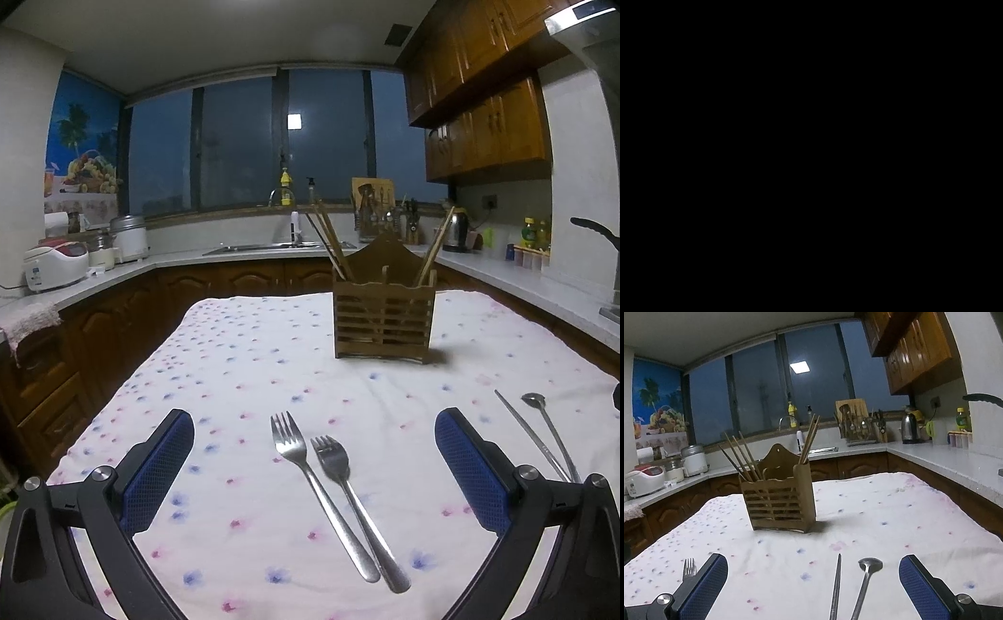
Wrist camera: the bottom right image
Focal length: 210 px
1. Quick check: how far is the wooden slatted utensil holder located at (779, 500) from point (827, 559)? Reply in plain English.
The Euclidean distance from the wooden slatted utensil holder located at (779, 500) to point (827, 559) measures 0.176 m.
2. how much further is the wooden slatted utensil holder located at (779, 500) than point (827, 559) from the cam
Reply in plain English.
The wooden slatted utensil holder located at (779, 500) is farther from the camera than point (827, 559) by 0.124 m.
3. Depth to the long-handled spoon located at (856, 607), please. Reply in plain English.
In camera coordinates, the long-handled spoon located at (856, 607) has a depth of 0.196 m.
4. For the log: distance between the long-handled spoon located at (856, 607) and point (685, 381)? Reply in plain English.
The actual distance between the long-handled spoon located at (856, 607) and point (685, 381) is close to 3.189 m.
